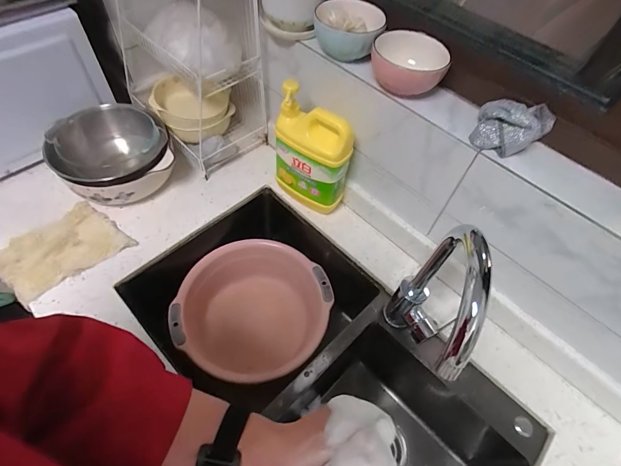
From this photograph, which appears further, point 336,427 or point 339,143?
point 339,143

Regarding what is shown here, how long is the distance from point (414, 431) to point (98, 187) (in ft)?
2.589

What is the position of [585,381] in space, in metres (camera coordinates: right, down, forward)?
(0.444, 0.239, 0.575)

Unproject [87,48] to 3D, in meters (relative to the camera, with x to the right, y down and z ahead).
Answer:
(-0.455, -0.376, 0.728)

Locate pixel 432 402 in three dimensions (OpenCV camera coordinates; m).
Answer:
(0.255, 0.354, 0.745)

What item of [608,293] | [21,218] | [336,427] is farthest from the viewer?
[21,218]

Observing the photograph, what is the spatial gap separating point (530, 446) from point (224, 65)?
83.6cm

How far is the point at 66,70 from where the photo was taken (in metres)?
0.729

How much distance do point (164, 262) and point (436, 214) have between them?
1.857 feet

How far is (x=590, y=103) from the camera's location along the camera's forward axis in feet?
1.512

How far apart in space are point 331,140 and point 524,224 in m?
0.326

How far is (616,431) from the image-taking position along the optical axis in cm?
56.3

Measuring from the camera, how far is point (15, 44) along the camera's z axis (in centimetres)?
64.4

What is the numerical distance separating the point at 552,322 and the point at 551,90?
0.350 meters

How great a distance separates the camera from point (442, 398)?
2.424 feet

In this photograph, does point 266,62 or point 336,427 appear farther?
point 266,62

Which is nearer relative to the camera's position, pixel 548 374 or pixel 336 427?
pixel 336 427

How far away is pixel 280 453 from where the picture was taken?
30.7cm

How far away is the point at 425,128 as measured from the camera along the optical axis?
542 mm

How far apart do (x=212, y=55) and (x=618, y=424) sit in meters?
0.917

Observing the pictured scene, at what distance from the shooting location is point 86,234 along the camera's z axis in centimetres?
69.4

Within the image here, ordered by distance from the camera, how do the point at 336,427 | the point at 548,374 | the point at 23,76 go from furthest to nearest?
the point at 23,76 → the point at 548,374 → the point at 336,427

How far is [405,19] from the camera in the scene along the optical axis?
1.863ft
